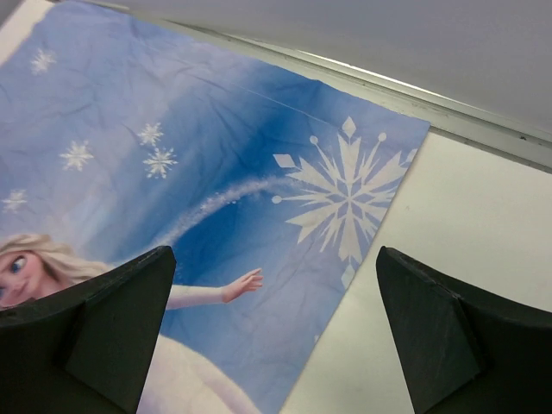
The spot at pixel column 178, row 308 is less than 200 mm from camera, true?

No

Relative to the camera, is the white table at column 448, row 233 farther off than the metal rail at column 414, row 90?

No

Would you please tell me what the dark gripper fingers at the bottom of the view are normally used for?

They are normally used for grasping and holding objects.

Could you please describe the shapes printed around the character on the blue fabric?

White snowflakes, including one large ornate one, are printed on the blue background.

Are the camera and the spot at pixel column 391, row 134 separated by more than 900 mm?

No

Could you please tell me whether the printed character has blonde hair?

Yes, the printed character has blonde hair.

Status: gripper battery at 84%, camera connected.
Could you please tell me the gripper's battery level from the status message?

84%

